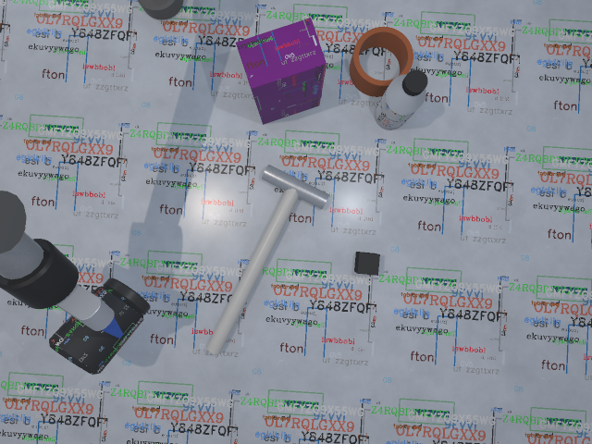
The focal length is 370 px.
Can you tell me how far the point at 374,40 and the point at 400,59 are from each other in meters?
0.054

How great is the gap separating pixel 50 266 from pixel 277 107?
36.2 centimetres

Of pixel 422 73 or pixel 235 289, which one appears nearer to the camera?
pixel 422 73

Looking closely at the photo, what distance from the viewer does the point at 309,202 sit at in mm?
604

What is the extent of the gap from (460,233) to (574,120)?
0.882 ft

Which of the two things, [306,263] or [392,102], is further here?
[306,263]

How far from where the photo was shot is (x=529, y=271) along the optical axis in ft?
2.025

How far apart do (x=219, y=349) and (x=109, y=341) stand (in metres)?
0.169

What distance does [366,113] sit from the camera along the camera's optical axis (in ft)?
2.051

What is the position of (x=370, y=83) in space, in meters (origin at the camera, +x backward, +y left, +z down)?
(-0.581, -0.116, -0.215)

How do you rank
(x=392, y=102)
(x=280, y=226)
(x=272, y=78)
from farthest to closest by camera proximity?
(x=280, y=226), (x=392, y=102), (x=272, y=78)

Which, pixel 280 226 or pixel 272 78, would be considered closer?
pixel 272 78

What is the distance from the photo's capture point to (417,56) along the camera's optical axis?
627mm

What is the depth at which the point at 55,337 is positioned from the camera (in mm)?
471

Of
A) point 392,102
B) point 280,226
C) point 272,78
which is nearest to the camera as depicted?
point 272,78

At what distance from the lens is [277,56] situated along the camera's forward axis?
0.468m

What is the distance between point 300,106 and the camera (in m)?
0.597

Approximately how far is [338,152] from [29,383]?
63.8cm

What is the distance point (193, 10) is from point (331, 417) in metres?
0.715

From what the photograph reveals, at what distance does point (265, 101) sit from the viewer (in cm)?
52.5

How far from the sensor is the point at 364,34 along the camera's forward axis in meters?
0.580

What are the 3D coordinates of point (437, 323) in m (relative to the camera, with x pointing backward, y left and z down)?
(-0.616, -0.232, 0.167)

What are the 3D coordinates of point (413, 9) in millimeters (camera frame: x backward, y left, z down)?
(-629, -197, -357)
